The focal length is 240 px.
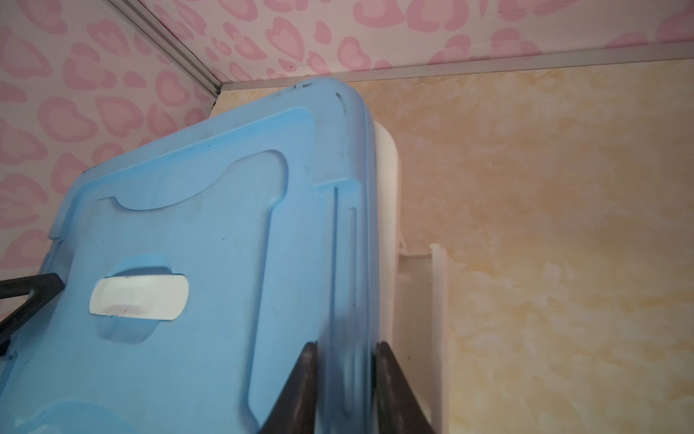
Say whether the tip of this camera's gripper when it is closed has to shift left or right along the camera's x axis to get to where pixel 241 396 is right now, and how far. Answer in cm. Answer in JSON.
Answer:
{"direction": "left", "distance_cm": 4.5}

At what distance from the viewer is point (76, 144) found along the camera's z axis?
1.478 feet

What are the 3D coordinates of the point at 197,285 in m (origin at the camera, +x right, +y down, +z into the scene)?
(-0.085, 0.036, 0.139)

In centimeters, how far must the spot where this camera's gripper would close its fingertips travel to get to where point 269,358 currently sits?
3.6

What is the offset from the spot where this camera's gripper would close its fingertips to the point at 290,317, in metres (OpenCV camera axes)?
(-0.023, -0.009, 0.013)

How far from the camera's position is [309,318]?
4.02 inches

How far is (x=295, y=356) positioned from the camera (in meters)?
0.101

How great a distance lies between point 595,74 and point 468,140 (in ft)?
0.436

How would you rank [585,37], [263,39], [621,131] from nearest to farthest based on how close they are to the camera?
[621,131] < [585,37] < [263,39]

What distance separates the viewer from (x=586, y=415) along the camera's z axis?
18.3 cm

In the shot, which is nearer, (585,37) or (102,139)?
(585,37)

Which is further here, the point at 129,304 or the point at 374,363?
the point at 129,304

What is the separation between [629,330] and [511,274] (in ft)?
0.268

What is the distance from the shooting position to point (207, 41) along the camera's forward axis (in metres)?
0.495

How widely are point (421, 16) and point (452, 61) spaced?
74 mm

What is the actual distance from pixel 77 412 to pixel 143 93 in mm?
572

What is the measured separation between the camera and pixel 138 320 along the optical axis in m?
0.154

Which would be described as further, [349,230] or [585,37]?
[585,37]

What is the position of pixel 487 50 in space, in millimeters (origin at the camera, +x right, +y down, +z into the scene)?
(188, -208, 322)

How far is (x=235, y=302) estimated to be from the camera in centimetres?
12.3

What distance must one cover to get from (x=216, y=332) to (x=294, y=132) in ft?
0.354

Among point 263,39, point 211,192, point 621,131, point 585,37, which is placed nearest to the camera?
point 211,192

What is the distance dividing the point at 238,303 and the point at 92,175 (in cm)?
24.8

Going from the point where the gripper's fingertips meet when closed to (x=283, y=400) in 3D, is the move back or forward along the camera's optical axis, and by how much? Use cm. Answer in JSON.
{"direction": "back", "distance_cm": 2.8}

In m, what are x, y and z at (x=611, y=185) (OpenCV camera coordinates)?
(0.242, -0.027, 0.220)

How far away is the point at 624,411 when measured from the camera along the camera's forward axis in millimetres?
176

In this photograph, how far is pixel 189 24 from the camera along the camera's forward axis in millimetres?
468
